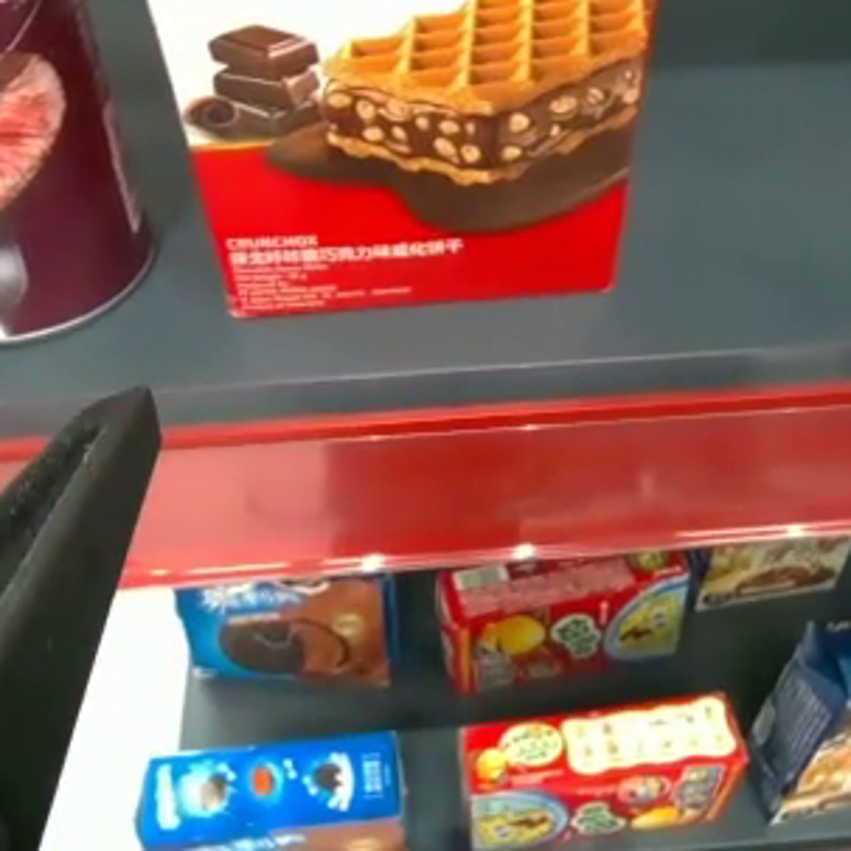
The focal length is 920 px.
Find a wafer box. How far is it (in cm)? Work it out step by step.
Position in the image: (405, 94)
Edge pixels: (189, 139), (633, 139)
Span in the image = 633 - 189 = 444 px
Actual span ≈ 9.4 cm
Depth = focal length × actual span / span in the image = 920 × 9.4 / 444 = 19.5 cm
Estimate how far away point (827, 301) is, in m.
0.224
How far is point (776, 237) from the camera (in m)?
0.242
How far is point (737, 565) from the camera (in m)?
0.576
